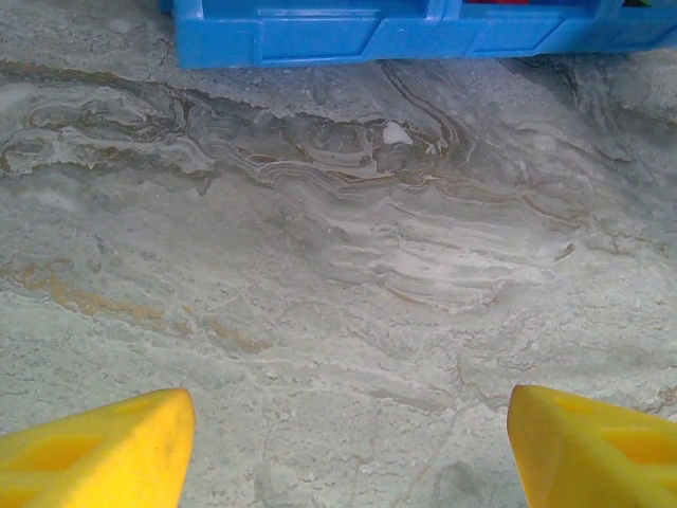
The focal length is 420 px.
farther from lens, the bin seen at (317,32) or the surface at (367,78) ... surface at (367,78)
the surface at (13,275) depth value (mm) ... 185
range to the surface at (383,238) (mm) ... 253
true distance the bin seen at (317,32) to the surface at (13,275) (mm) ... 194
larger camera distance the surface at (280,51) or the surface at (616,306) ... surface at (616,306)
